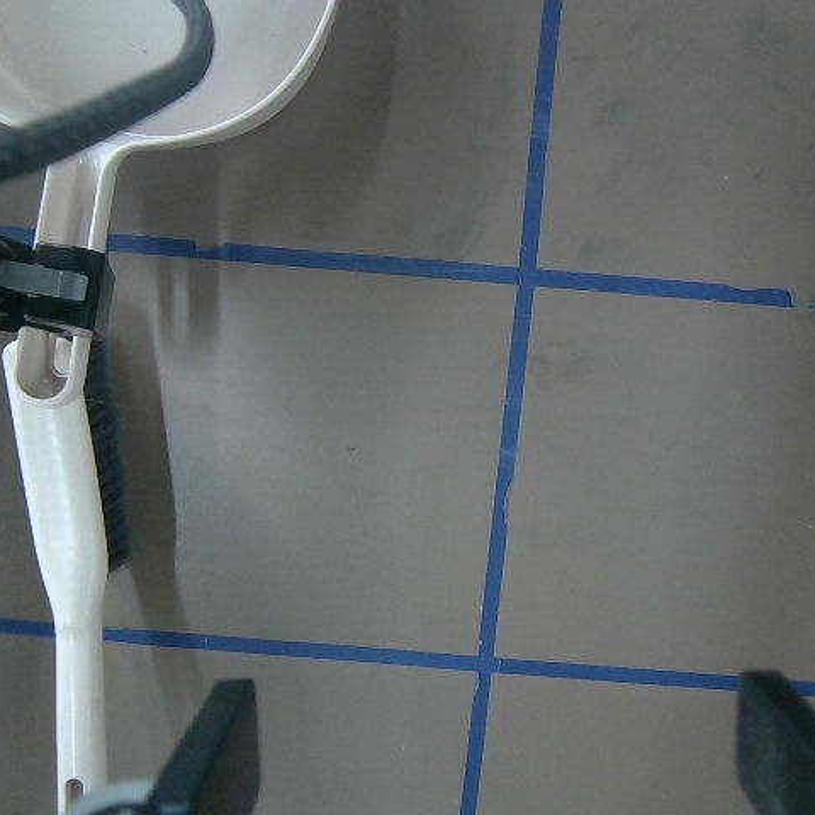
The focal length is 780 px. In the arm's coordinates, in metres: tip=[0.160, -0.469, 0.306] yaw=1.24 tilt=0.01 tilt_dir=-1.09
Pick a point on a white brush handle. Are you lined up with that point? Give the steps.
White brush handle: pixel (44, 364)
Where the gripper would land: (461, 452)
Error right in the picture ≈ -0.215 m
Error up in the picture ≈ 0.058 m
Picture right, in the arm's axes = (cos(yaw), sin(yaw)) = (cos(1.24), sin(1.24)) = (0.325, 0.946)
Picture up, in the arm's axes = (-sin(yaw), cos(yaw)) = (-0.946, 0.325)
Move = error right × picture right + error up × picture up = -0.215 × (0.325, 0.946) + 0.058 × (-0.946, 0.325) = (-0.125, -0.185) m
Target = tip + move = (0.160, -0.469) + (-0.125, -0.185) = (0.035, -0.654) m
Distance to move = √((-0.125)² + (-0.185)²) = 0.223 m
Lined up (within 0.02 m)? 0.223 ≥ 0.02, so no
